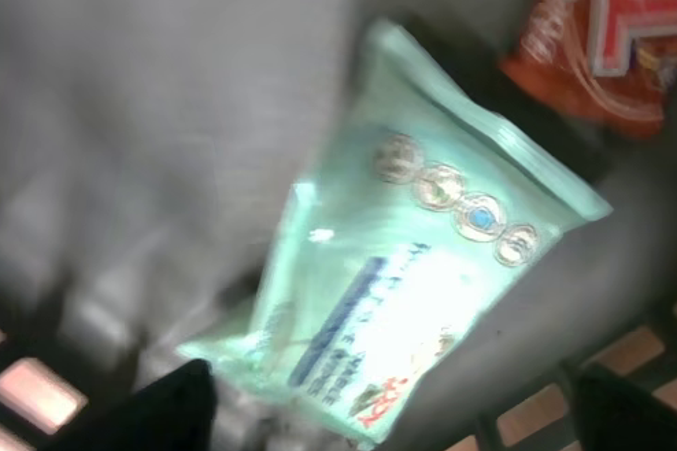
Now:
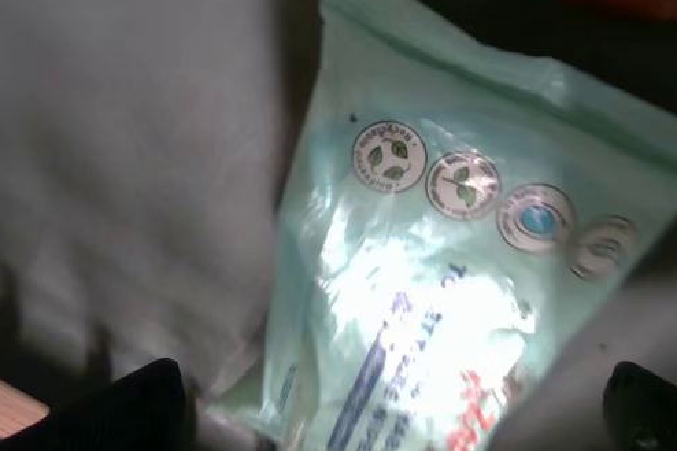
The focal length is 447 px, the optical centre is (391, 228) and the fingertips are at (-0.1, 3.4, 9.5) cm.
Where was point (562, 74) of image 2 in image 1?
[511, 130]
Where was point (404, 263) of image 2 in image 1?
[384, 236]
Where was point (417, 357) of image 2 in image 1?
[375, 310]
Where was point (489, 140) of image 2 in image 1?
[462, 161]
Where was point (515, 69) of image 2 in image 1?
[485, 120]
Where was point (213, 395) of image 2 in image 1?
[162, 349]
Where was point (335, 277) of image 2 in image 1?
[331, 238]
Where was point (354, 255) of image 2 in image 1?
[349, 224]
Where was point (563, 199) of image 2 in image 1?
[499, 208]
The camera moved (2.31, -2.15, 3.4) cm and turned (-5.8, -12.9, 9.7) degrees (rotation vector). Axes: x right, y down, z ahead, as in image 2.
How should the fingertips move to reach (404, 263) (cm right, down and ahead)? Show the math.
Match in image 1: (384, 236)
Lens distortion: small
Corrected for the turn = (384, 236) rotated by (5.8, 12.9, -9.7) degrees = (483, 183)
Disparity in y = 183 - 263 = -80 px
Pixels from centre = 183 - 228 = -45 px
Depth = (focal length * move down - pixels from centre * move ahead) / disparity = (447 * (-2.15) - (-45) * 3.4) / (-80) = (-961.05 - (-153)) / (-80) = -808.05 / (-80) = 10.1 cm
Right of the camera = (x - centre x) * depth / focal length = (404 - 391) * 10.1 / 447 = 0.3 cm
Down from the camera = (y - centre y) * depth / focal length = (263 - 228) * 10.1 / 447 = 0.8 cm
Offset = (right, down, depth) - fingertips = (0.3, 0.8, 10.1) - (-0.1, 3.4, 9.5) = (0.4, -2.6, 0.6) cm
Between the fingers? no
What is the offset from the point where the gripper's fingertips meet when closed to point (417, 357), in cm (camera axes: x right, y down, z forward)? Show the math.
Match in image 1: (375, 310)
Lens distortion: small
Corrected for the turn = (375, 310) rotated by (5.8, 12.9, -9.7) degrees = (486, 258)
Disparity in y = 258 - 357 = -99 px
Pixels from centre = 258 - 228 = 30 px
Depth = (focal length * move down - pixels from centre * move ahead) / disparity = (447 * (-2.15) - 30 * 3.4) / (-99) = (-961.05 - 102) / (-99) = -1063.05 / (-99) = 10.7 cm
Right of the camera = (x - centre x) * depth / focal length = (417 - 391) * 10.7 / 447 = 0.6 cm
Down from the camera = (y - centre y) * depth / focal length = (357 - 228) * 10.7 / 447 = 3.1 cm
Offset = (right, down, depth) - fingertips = (0.6, 3.1, 10.7) - (-0.1, 3.4, 9.5) = (0.7, -0.3, 1.2) cm
Between the fingers? maybe
